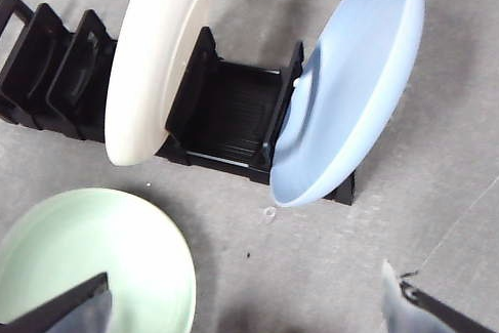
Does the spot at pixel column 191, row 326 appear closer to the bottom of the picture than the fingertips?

yes

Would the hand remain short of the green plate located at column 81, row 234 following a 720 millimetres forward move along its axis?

no

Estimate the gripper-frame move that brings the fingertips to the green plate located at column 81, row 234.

169 millimetres left, then 133 millimetres down, then 307 millimetres forward

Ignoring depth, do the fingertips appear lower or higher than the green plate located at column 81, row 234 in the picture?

lower

